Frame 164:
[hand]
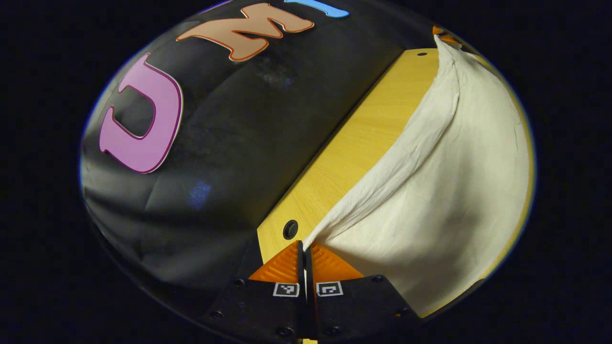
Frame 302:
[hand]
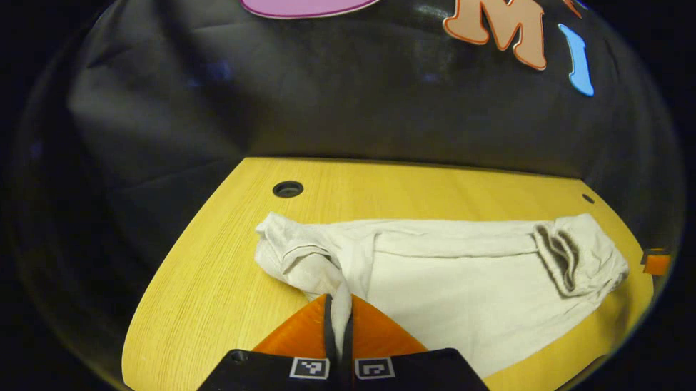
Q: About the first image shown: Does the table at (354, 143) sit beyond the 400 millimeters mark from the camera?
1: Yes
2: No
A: 2
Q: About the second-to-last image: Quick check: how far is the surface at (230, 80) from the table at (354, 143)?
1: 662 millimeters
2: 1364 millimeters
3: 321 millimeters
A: 3
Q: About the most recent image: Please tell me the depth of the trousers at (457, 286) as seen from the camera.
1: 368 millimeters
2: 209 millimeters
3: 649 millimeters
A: 2
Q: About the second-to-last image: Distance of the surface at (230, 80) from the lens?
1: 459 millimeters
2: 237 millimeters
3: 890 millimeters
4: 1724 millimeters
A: 2
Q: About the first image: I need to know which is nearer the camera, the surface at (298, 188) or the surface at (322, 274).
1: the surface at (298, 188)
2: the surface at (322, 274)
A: 2
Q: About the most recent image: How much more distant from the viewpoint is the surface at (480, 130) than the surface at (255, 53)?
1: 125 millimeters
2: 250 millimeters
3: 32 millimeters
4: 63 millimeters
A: 1
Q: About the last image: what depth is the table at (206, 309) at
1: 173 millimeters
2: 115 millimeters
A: 1
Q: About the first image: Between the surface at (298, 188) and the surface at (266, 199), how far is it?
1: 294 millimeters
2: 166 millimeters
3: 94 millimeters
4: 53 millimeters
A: 3
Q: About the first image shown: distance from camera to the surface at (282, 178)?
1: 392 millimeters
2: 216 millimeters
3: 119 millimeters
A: 1
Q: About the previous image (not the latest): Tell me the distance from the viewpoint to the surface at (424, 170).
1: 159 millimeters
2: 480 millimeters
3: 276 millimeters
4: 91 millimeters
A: 1
